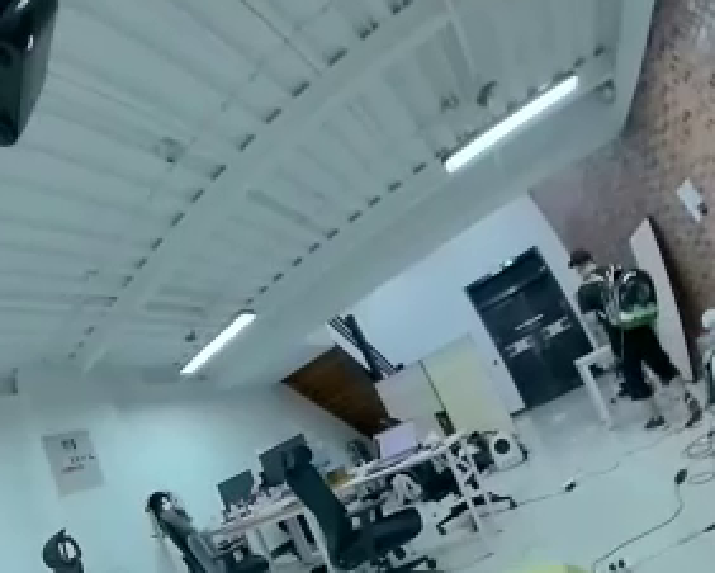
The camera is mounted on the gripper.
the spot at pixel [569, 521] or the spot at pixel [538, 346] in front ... the spot at pixel [569, 521]
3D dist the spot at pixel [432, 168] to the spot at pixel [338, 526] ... 3.15 m
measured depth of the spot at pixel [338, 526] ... 1.95 m
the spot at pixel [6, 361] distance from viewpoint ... 2.68 m
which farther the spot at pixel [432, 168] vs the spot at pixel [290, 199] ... the spot at pixel [432, 168]
